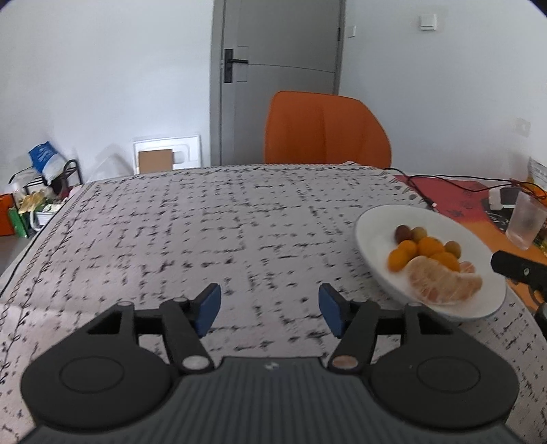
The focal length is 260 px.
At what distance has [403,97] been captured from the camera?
1003 mm

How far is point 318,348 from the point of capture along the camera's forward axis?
188 millimetres

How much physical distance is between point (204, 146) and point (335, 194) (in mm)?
1396

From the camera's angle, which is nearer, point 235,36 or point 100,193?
point 100,193

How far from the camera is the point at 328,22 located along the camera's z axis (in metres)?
1.282

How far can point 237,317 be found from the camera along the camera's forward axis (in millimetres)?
211

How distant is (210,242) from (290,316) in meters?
0.130

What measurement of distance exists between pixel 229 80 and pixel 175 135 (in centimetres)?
50.5

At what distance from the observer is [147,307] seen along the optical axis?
20.9 centimetres

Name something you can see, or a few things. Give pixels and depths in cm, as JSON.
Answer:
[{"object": "dark red fruit", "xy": [403, 233], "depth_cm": 29.7}, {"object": "patterned tablecloth", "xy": [204, 222], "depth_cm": 32.2}, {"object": "white plate", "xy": [374, 239], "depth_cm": 28.6}, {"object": "orange chair", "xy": [325, 129], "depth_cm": 80.0}]

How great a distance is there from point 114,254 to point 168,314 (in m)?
0.226

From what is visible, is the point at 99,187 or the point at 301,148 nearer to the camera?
the point at 99,187

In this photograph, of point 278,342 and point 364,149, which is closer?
point 278,342

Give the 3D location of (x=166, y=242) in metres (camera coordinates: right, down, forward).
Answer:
(-0.125, 0.017, 0.283)

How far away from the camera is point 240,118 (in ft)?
5.094

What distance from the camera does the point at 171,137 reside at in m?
1.515

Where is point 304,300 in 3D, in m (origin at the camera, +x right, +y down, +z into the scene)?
(0.030, 0.067, 0.231)

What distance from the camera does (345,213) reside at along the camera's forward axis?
0.373 meters
